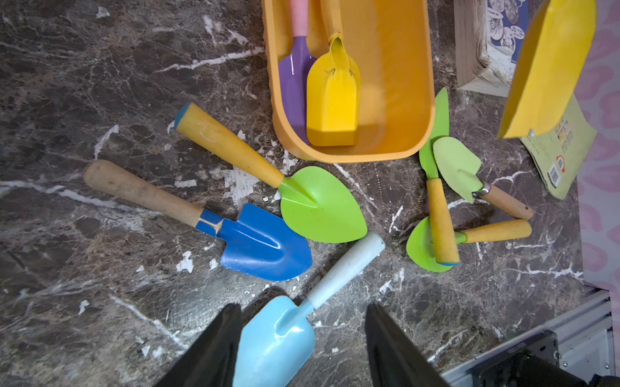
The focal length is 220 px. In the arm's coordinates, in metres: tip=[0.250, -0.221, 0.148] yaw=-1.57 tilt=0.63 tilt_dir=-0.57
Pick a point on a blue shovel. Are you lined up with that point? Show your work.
Blue shovel: at (268, 252)
Where the gripper would land, going straight down: (256, 253)
Offset right in the picture ≈ 0.013 m
Offset up in the picture ≈ 0.000 m
Picture right, in the arm's axes = (cos(yaw), sin(yaw)) = (cos(-1.57), sin(-1.57)) = (0.001, -1.000)
Picture up, in the arm's axes = (-sin(yaw), cos(yaw)) = (1.000, 0.001)
Move = offset right * picture right + offset up * picture up = 0.013 * (0.001, -1.000) + 0.000 * (1.000, 0.001) = (0.000, -0.013) m
New position = tip + move = (0.250, -0.221) + (0.000, -0.013) = (0.250, -0.234) m
Distance to move = sqrt(0.000^2 + (-0.013)^2) = 0.013 m
Lined up (within 0.02 m)? 0.013 < 0.02, so yes
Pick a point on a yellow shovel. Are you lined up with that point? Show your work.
Yellow shovel: at (334, 84)
Where the gripper would land, going straight down: (256, 253)
Offset right in the picture ≈ 0.072 m
Offset up in the picture ≈ 0.160 m
Picture right, in the arm's axes = (cos(yaw), sin(yaw)) = (cos(-1.57), sin(-1.57)) = (0.001, -1.000)
Picture up, in the arm's axes = (-sin(yaw), cos(yaw)) = (1.000, 0.001)
Move = offset right * picture right + offset up * picture up = 0.072 * (0.001, -1.000) + 0.160 * (1.000, 0.001) = (0.160, -0.072) m
New position = tip + move = (0.250, -0.221) + (0.160, -0.072) = (0.410, -0.293) m
Distance to move = sqrt(0.160^2 + (-0.072)^2) = 0.175 m
Lined up (within 0.02 m)? 0.175 >= 0.02, so no
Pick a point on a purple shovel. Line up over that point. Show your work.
Purple shovel: at (295, 65)
Where the gripper would land, going straight down: (256, 253)
Offset right in the picture ≈ 0.037 m
Offset up in the picture ≈ 0.182 m
Picture right, in the arm's axes = (cos(yaw), sin(yaw)) = (cos(-1.57), sin(-1.57)) = (0.001, -1.000)
Picture up, in the arm's axes = (-sin(yaw), cos(yaw)) = (1.000, 0.001)
Move = offset right * picture right + offset up * picture up = 0.037 * (0.001, -1.000) + 0.182 * (1.000, 0.001) = (0.182, -0.037) m
New position = tip + move = (0.250, -0.221) + (0.182, -0.037) = (0.432, -0.258) m
Distance to move = sqrt(0.182^2 + (-0.037)^2) = 0.186 m
Lined up before the move (within 0.02 m)? 0.186 >= 0.02, so no
